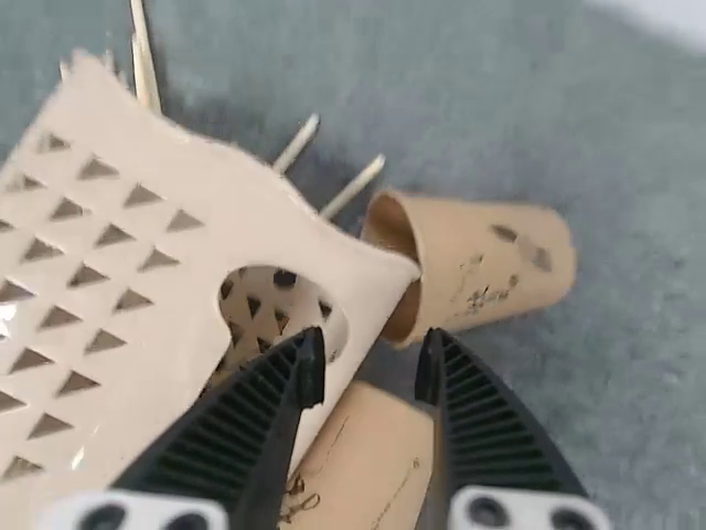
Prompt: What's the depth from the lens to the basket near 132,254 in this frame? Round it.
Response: 18 cm.

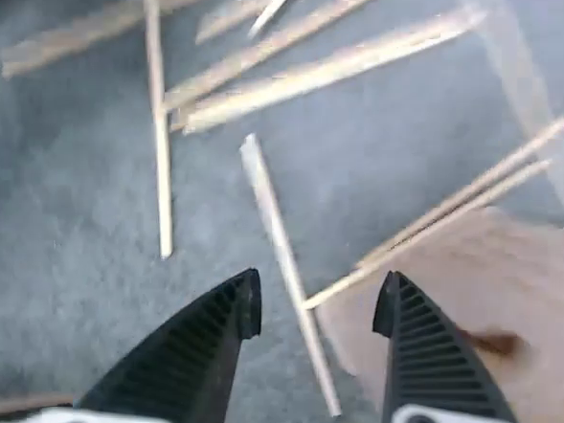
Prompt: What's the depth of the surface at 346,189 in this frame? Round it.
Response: 28 cm.

